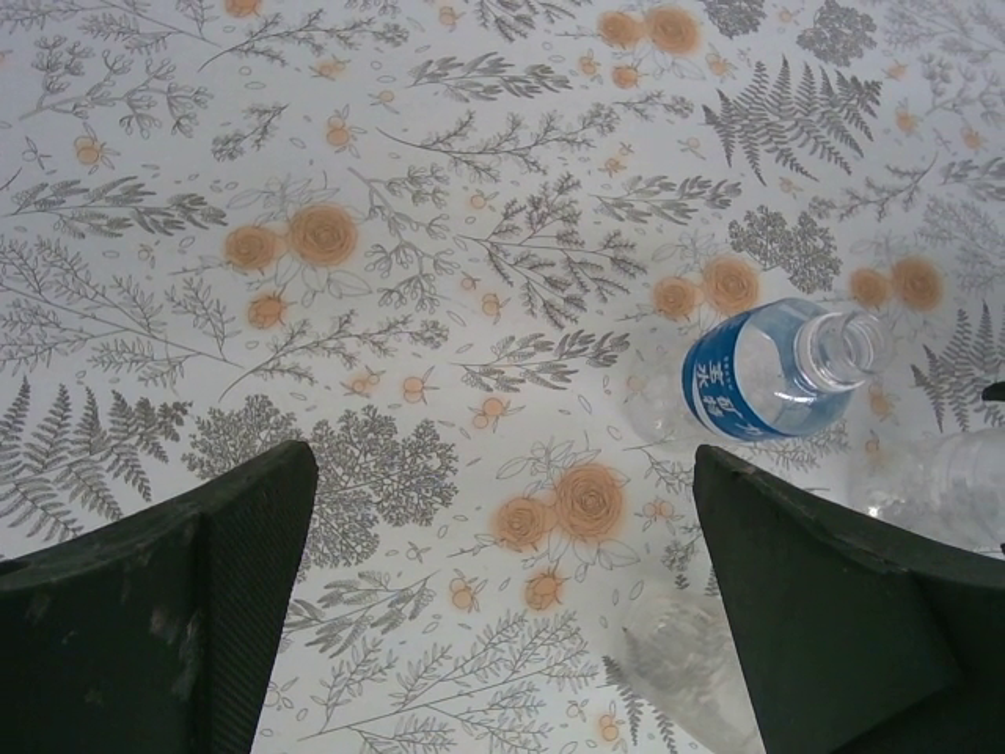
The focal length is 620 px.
the bottle near (776, 373) depth estimate: 25.4 cm.
width across the bottle near (776, 373): 5.7 cm.
